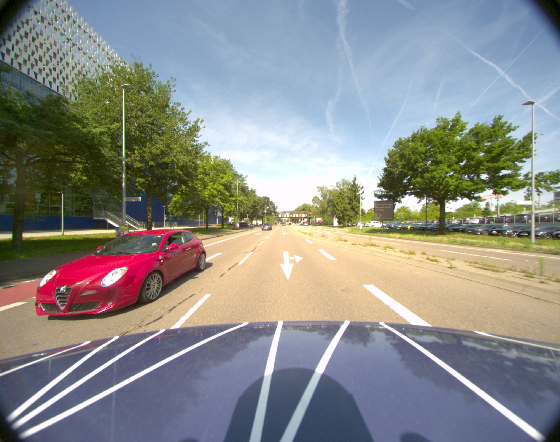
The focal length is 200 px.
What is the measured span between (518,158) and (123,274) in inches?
1067

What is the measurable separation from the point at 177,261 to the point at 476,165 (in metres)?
24.9

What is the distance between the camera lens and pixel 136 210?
122ft

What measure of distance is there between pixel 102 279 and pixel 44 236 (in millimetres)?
23929

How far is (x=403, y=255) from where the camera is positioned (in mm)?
8063

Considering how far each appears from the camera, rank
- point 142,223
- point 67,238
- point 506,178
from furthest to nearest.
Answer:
point 142,223
point 506,178
point 67,238

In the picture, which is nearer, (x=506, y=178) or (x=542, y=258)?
(x=542, y=258)

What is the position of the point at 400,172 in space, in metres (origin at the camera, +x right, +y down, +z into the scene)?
(13.27, -5.68, 21.84)

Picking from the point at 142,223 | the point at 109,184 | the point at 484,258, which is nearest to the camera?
the point at 484,258

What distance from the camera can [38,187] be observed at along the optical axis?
1074cm

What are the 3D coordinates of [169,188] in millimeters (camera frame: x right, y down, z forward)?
(-11353, -3560, 20096)

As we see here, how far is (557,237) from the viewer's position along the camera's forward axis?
15.5m

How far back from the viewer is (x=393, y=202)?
2638cm

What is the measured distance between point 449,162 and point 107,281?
26.6m

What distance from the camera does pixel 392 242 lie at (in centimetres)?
1631

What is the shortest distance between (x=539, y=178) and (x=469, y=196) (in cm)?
569

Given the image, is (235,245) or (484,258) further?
(235,245)

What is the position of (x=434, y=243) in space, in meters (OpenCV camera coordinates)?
(13.19, 1.75, 16.88)

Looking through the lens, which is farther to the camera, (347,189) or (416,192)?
(347,189)

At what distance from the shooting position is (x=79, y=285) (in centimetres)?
330

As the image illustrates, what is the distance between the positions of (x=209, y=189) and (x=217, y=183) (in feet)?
5.57

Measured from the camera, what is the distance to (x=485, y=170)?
63.5 ft

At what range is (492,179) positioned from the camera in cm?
2158
